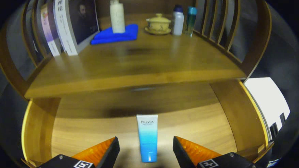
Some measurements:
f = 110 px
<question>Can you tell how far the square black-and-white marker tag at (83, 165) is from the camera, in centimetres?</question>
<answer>5.1</answer>
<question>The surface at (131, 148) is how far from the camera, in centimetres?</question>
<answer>18.9</answer>
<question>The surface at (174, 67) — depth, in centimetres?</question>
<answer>20.1</answer>
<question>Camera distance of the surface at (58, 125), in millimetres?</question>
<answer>205</answer>
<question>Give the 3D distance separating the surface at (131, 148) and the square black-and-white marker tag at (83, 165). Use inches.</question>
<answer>6.2</answer>
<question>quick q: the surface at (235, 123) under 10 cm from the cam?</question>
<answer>no</answer>
